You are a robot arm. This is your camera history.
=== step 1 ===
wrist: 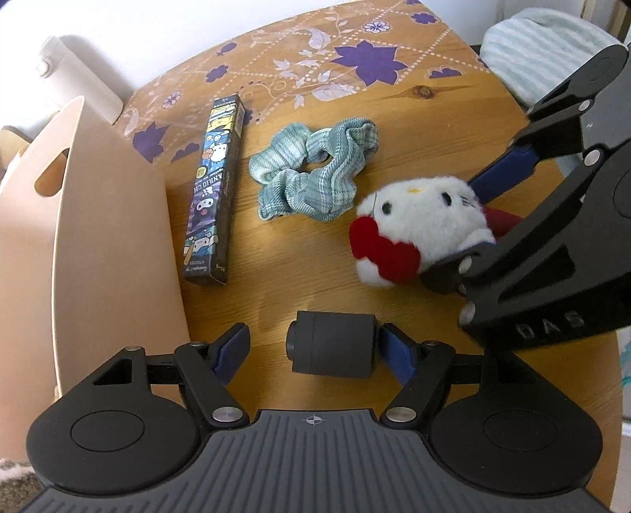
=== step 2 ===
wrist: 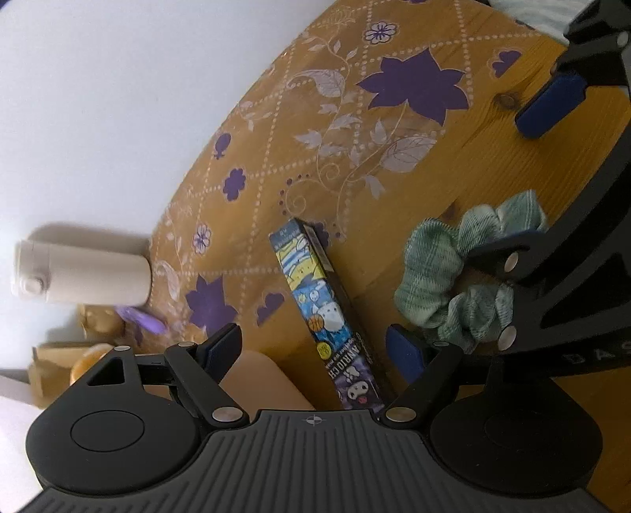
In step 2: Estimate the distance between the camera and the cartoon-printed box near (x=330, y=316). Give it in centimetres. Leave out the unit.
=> 15.2
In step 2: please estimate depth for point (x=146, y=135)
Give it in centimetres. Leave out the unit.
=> 22.4
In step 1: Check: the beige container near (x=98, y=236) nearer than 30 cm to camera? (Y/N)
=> Y.
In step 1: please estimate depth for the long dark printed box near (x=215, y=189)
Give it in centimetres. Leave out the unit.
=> 18.1
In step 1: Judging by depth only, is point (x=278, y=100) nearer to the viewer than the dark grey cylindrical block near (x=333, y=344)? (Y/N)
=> N.
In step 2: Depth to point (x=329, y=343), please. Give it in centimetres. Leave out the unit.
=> 15.0
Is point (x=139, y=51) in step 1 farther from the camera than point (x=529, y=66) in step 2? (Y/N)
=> Y.
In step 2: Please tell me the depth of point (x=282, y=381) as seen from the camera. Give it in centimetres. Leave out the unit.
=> 16.8
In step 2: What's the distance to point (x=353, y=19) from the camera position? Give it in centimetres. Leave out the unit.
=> 19.1
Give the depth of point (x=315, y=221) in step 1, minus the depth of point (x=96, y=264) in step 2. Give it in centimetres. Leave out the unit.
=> -6.1
